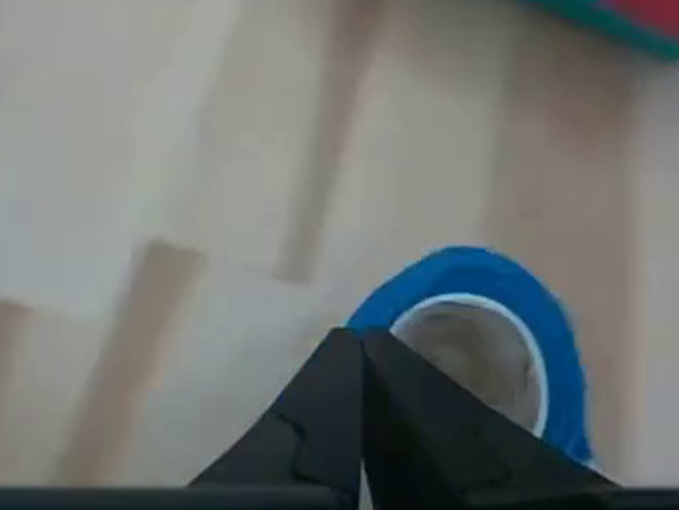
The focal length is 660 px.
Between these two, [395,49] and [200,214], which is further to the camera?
[395,49]

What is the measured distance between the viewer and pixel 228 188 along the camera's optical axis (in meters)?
0.180

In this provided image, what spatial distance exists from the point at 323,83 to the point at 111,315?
95mm

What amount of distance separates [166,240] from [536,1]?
146 millimetres

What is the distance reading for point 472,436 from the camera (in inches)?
2.71

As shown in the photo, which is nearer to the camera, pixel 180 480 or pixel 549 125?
pixel 180 480

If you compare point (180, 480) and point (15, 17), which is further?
point (15, 17)

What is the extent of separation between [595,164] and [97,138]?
15.4cm

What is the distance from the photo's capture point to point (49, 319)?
15.4 cm

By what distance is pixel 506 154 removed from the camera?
0.683 feet

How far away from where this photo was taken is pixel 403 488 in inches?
3.02

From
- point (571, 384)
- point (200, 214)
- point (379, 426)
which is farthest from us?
point (200, 214)

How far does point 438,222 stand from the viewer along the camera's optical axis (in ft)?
0.630

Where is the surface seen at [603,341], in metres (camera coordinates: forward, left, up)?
(0.191, -0.074, -0.024)

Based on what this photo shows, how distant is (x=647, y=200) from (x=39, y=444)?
0.190 m

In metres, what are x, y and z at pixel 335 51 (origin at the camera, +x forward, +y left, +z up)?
(0.208, 0.002, 0.065)

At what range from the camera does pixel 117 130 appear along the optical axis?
0.585 ft

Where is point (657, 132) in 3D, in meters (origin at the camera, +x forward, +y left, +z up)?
(0.228, -0.108, 0.042)

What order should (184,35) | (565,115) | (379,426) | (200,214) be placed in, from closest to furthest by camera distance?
(379,426) < (200,214) < (184,35) < (565,115)

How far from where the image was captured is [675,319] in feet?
0.655

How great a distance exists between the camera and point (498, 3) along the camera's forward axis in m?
0.234

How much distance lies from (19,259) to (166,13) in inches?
3.53

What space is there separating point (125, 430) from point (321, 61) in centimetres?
12.4
